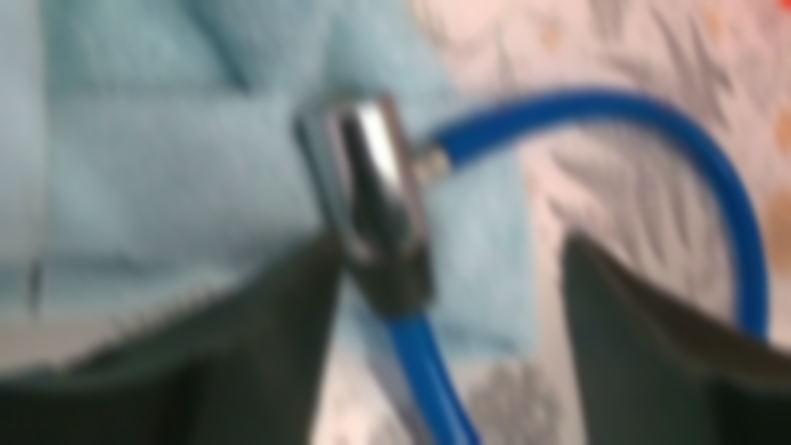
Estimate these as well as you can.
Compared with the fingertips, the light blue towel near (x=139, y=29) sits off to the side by 0.074 m to the left.
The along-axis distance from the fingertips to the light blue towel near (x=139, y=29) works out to 0.035 m.
